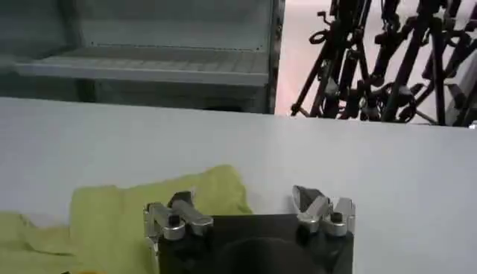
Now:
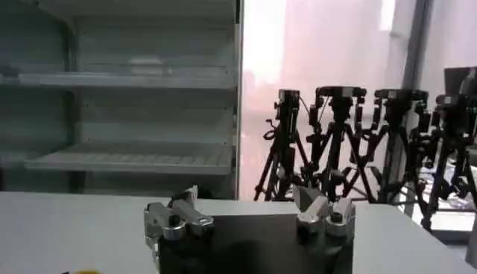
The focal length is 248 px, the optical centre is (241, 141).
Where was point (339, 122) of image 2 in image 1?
[425, 16]
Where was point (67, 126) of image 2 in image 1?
[63, 24]
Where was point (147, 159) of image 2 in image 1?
[162, 65]
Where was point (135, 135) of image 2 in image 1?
[146, 38]
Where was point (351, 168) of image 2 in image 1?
[422, 85]
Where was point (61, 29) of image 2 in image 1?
out of view
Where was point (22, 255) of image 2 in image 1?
out of view
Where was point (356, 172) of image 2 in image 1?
[426, 90]
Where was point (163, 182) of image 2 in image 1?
[183, 96]
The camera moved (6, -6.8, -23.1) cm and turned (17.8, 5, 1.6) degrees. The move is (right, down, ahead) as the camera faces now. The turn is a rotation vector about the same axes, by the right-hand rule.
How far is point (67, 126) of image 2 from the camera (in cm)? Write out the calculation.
Match in image 1: (63, 24)
Lens distortion: small
With the camera's turn undone = (63, 24) rotated by (-17.8, -5, -1.6) degrees = (44, 109)
Shift in x = 44 − 67 = -23 px
Pixels from centre = 44 − 241 = -197 px
Depth = (focal length × move right − pixels from centre × move ahead) / shift = (248 × 6 − (-197) × (-23.1)) / (-23) = (1488 − 4550.7) / (-23) = -3062.7 / (-23) = 133.2 cm
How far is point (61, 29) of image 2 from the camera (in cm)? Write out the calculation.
Match in image 1: out of view, so can't triangulate
Estimated depth ≈ 128.3 cm
